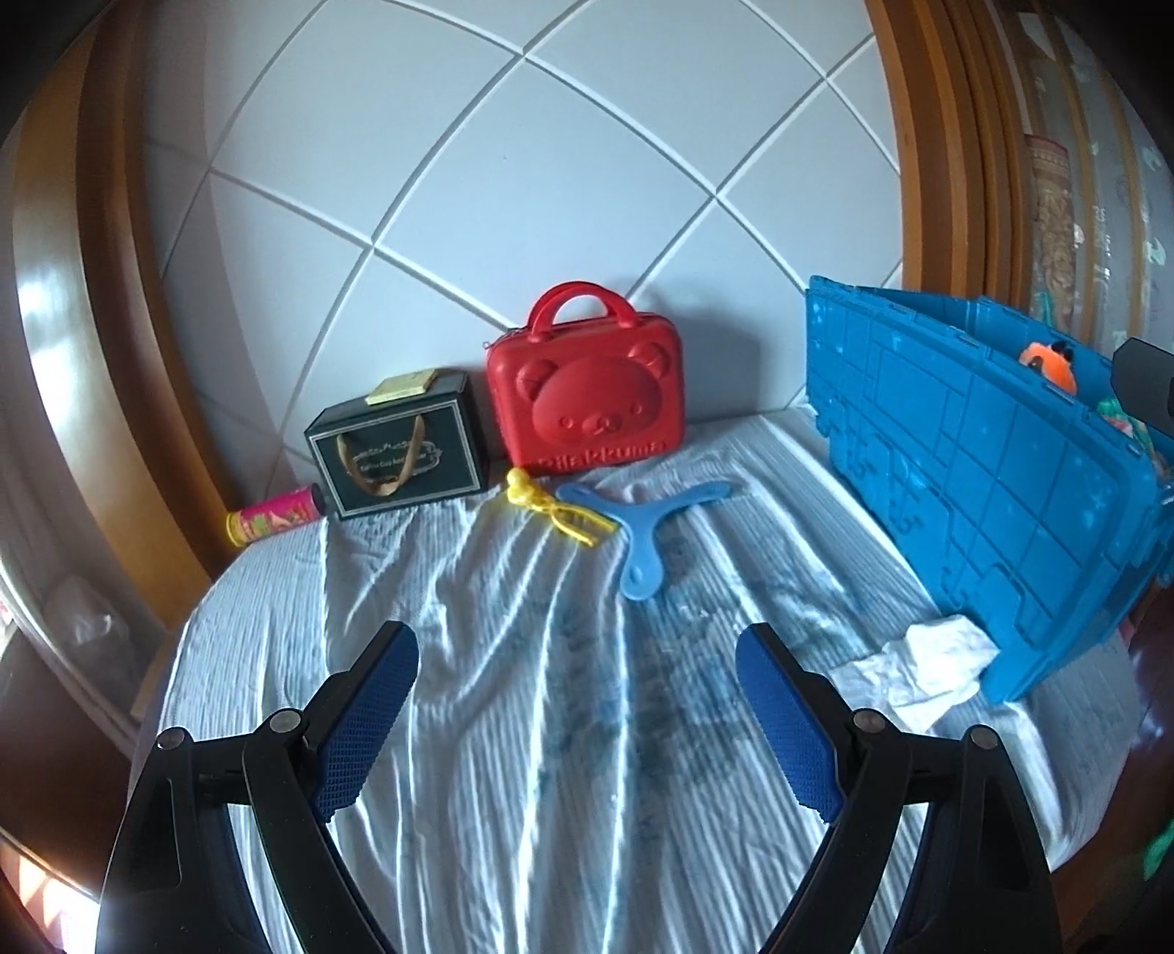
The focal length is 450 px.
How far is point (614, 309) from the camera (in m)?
0.598
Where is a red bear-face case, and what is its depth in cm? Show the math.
Position in the image: (593, 392)
Edges: (490, 390), (680, 358)
Span in pixels = √((680 - 490)² + (390 - 358)²) = 193 px
Real span ≈ 27.6 cm
Distance = focal length × real span / span in pixels = 450 × 27.6 / 193 = 64.4 cm
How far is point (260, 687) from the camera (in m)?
0.420
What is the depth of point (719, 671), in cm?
39.5
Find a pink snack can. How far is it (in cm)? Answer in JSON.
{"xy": [287, 511], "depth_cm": 68.2}
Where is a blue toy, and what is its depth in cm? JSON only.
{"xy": [642, 577], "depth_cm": 50.3}
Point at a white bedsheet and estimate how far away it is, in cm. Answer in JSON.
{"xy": [577, 783], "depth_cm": 32.3}
